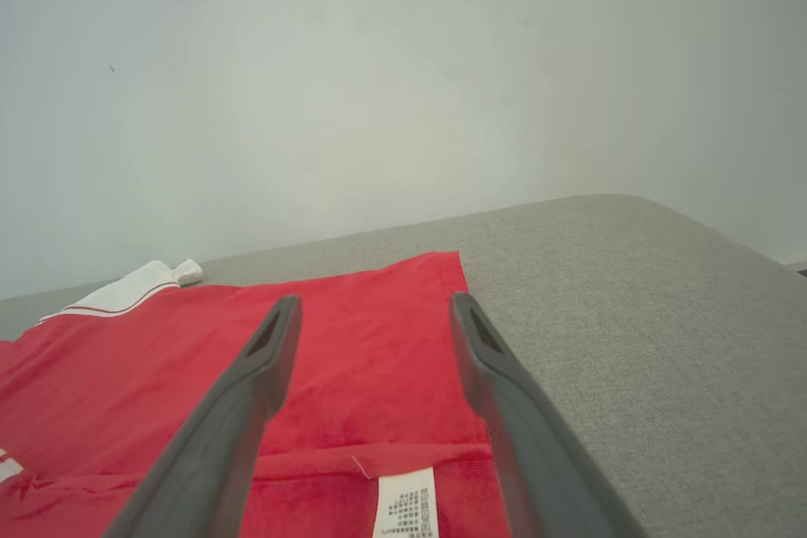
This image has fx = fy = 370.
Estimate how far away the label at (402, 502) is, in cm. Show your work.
Real size ≈ 2.6 cm
Endpoints: (377, 502), (435, 502)
Apparent size = 435 − 377 = 58 px
Distance from the camera = focal length × real size / apparent size = 370 × 2.6 / 58 = 16.6 cm
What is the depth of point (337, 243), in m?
0.450
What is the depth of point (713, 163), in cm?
60.4
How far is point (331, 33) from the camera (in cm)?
50.1
